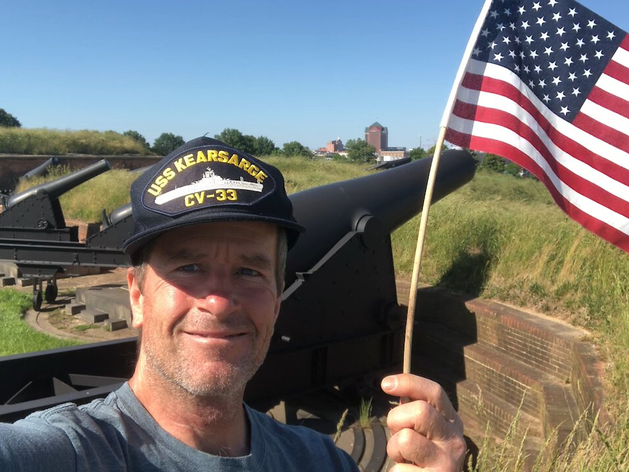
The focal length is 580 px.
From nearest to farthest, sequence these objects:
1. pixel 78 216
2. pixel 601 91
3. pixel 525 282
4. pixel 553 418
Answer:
pixel 601 91, pixel 553 418, pixel 525 282, pixel 78 216

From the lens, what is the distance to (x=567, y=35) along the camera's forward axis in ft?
8.07

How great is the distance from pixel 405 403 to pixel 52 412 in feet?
2.12

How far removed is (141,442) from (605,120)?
2267 mm

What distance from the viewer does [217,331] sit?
110cm

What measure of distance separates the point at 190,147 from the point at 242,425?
0.56m

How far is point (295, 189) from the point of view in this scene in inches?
578

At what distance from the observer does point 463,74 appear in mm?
2066

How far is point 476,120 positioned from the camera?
98.3 inches

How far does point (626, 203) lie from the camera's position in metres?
2.44

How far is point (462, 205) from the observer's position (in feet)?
30.0

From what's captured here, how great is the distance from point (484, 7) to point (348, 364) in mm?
3230

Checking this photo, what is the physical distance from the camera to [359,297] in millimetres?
4810

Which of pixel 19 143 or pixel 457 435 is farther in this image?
pixel 19 143

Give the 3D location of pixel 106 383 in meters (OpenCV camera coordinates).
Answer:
(-1.20, 0.85, 3.37)

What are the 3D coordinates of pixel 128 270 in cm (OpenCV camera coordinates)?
(-39, 7, 124)

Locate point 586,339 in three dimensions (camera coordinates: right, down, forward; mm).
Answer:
(2164, 822, 4597)

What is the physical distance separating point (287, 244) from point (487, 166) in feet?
76.1

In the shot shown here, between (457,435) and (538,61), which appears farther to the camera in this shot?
(538,61)

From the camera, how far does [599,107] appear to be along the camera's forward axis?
247 cm

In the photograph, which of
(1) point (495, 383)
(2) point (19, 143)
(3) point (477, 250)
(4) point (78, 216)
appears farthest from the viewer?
(2) point (19, 143)

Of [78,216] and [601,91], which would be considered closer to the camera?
[601,91]

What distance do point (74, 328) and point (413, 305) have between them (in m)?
6.48
